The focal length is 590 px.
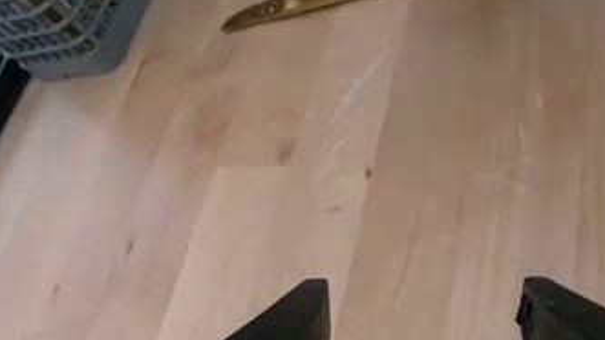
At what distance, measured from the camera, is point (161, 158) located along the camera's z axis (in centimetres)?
35.3

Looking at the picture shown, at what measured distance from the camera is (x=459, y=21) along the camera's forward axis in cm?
29.9

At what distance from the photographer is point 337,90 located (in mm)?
314

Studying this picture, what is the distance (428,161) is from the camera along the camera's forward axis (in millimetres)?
264

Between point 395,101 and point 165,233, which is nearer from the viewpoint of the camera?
point 395,101

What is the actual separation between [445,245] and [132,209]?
7.26 inches

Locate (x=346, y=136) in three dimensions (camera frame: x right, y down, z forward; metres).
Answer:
(0.023, -0.016, 0.295)

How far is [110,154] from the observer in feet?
1.236

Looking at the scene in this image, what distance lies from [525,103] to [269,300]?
144 mm

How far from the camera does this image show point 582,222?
0.711 feet

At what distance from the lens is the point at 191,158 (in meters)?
0.341

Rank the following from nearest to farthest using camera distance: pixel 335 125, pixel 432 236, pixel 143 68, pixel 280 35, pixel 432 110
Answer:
pixel 432 236 < pixel 432 110 < pixel 335 125 < pixel 280 35 < pixel 143 68

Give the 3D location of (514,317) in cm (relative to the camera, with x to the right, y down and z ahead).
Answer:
(7.9, 5.5, 21.1)

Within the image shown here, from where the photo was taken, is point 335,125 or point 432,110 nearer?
point 432,110

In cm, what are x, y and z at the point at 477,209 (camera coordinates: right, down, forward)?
(7.4, 1.6, 24.1)

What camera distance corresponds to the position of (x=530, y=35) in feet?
0.895

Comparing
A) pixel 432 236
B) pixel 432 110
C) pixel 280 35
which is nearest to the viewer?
pixel 432 236

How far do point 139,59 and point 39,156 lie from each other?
0.301 ft

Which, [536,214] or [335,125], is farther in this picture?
[335,125]

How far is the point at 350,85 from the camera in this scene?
1.021 feet

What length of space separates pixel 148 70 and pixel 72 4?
2.26 inches

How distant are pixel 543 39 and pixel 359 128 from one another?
9.6 centimetres

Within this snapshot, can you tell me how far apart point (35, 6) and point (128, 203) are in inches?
5.25
